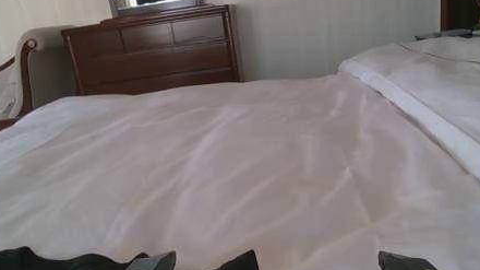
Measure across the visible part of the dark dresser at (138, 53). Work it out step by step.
Actual size ~ 112.0 cm
Opposite edges: (73, 62), (235, 41)
Size in pixels = sqrt((235 - 73)**2 + (62 - 41)**2) = 163 px
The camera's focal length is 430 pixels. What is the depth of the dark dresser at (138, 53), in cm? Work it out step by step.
Depth = focal length * actual size / size in pixels = 430 * 112.0 / 163 = 295.5 cm
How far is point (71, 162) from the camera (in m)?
0.817
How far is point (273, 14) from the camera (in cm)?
323.4
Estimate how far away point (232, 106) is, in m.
1.089
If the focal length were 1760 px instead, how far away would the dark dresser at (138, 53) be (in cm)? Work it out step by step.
Depth = focal length * actual size / size in pixels = 1760 * 112.0 / 163 = 1209.3 cm
